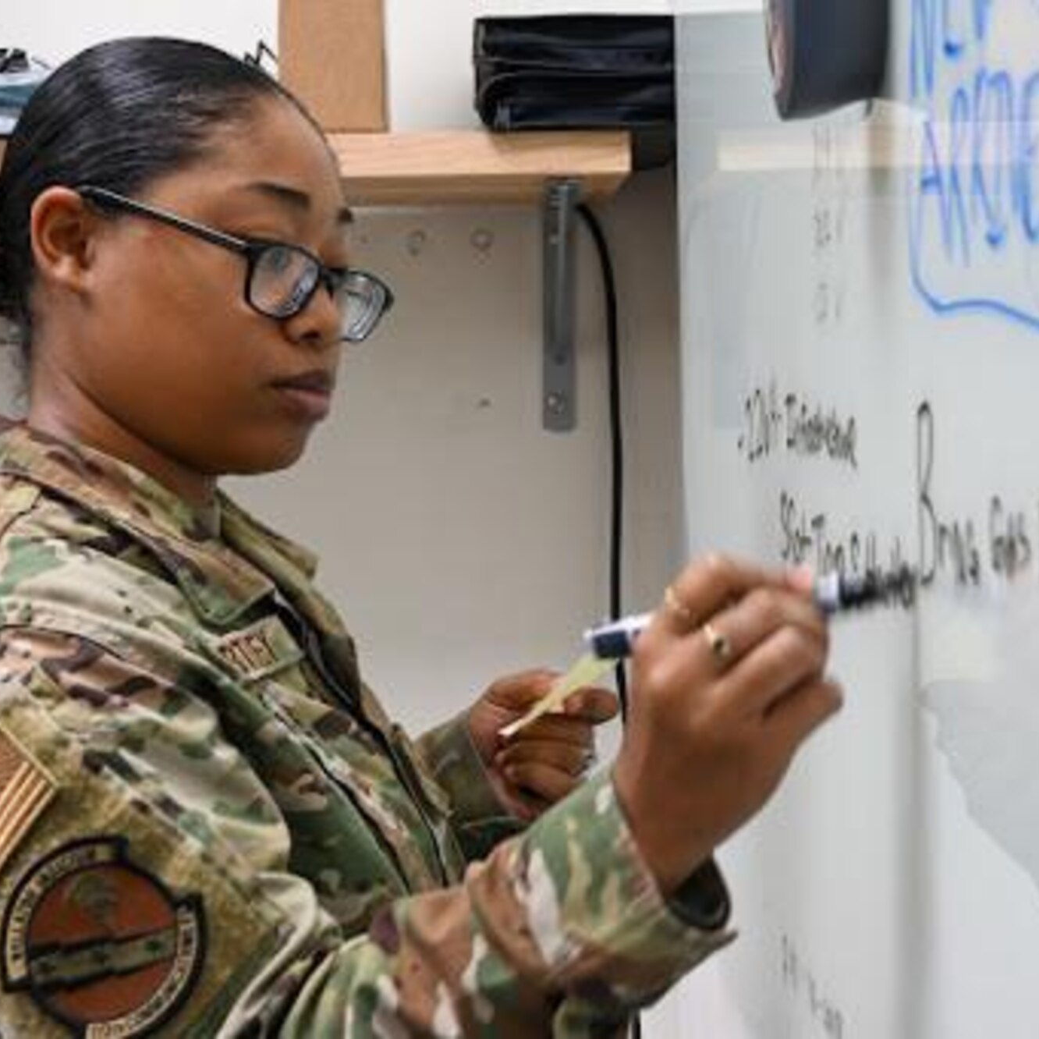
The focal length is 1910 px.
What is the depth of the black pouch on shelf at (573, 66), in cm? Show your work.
Opposite edges: (474, 74), (674, 69)
Real size ≈ 18.3 cm
Size in the image = √((674 − 474)² + (74 − 69)²) = 200 px
Distance from the camera = focal length × real size / size in the image = 1910 × 18.3 / 200 = 174.8 cm
